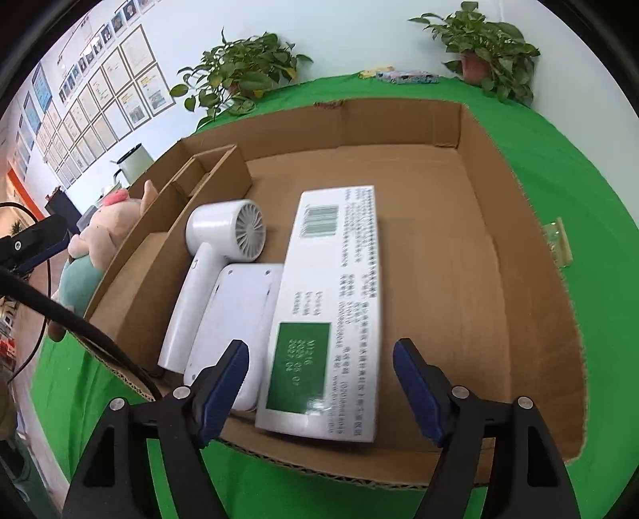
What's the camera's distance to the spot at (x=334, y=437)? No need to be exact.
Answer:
10 cm
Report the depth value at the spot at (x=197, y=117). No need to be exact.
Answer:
104 cm
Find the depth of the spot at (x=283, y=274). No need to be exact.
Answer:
16 cm
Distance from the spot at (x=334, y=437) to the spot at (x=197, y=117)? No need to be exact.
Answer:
153 cm
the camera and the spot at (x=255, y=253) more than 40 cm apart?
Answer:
no
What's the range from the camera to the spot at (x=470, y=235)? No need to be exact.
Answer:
19 cm
